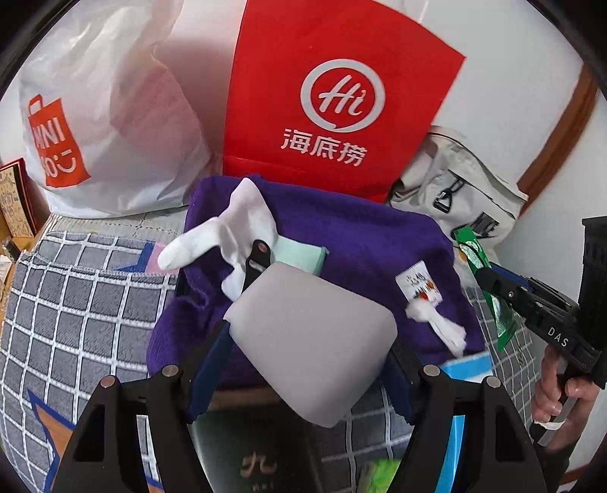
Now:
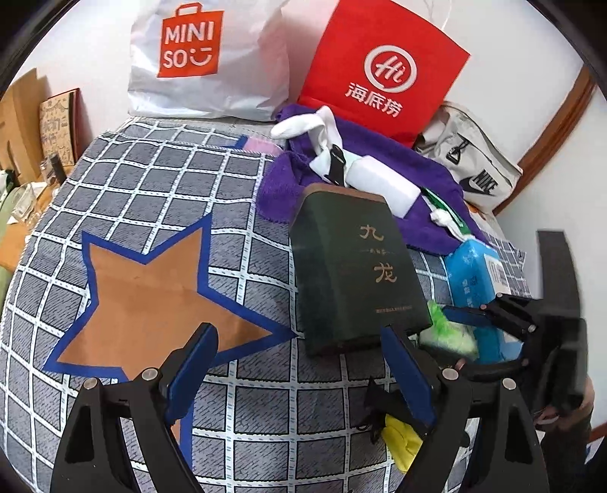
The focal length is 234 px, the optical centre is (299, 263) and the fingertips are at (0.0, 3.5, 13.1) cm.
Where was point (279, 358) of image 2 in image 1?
out of view
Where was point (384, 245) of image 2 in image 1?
[275, 478]
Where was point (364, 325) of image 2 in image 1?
out of view
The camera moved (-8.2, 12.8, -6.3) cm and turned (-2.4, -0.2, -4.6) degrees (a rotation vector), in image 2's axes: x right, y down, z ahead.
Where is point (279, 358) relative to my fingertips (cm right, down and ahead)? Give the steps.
Same point in image 1: out of view, so can't triangulate
Estimated depth: about 15.5 cm
Right of the camera: about -1.4 cm
Down from the camera: about 6.7 cm
Offset = (right, down, depth) - fingertips = (-1.4, 6.7, 15.5) - (0.0, 3.5, 13.1) = (-1.4, 3.2, 2.4) cm
Is that point where the fingertips would close? no
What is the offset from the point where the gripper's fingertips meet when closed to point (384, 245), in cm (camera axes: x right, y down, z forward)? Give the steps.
Same point in image 1: (275, 478)
Lens distortion: too large to triangulate
Estimated depth: about 15.8 cm
Right of the camera: about 6.0 cm
Down from the camera: about -1.3 cm
Offset = (right, down, depth) - fingertips = (6.0, -1.3, 15.8) - (0.0, 3.5, 13.1) = (6.0, -4.8, 2.7) cm
Is that point where the fingertips would close? no
